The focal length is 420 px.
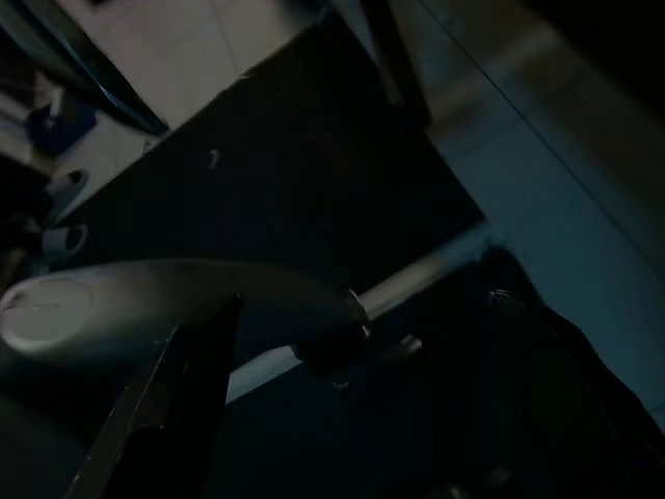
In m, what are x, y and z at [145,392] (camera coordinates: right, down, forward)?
(-0.033, 0.026, 0.074)

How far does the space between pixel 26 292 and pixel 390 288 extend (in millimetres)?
577

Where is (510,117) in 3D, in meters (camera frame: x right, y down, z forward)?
(0.374, -0.263, 0.877)

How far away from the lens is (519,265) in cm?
70.6

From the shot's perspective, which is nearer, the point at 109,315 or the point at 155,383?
the point at 155,383

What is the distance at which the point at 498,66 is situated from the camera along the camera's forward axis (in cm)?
92.5

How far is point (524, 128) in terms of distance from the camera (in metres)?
0.86

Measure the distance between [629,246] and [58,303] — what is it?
81.4cm

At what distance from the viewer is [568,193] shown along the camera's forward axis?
0.78 m

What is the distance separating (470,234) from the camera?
0.76 metres

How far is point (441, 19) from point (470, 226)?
593mm

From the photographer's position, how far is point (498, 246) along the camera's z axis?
0.73 meters

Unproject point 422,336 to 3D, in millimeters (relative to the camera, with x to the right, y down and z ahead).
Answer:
(152, 155, 706)

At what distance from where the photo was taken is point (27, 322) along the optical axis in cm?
27.4

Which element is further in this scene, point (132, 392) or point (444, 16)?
point (444, 16)

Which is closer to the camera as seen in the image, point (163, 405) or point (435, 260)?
point (163, 405)

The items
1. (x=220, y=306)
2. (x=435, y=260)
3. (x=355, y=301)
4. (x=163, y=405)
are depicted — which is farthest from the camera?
(x=435, y=260)

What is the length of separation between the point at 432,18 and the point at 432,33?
5.2cm

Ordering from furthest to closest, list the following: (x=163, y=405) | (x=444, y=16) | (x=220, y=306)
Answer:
(x=444, y=16)
(x=220, y=306)
(x=163, y=405)

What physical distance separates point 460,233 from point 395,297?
0.17m

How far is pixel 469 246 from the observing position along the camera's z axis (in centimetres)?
74.8

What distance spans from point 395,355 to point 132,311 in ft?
1.69

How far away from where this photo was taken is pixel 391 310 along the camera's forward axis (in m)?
0.75
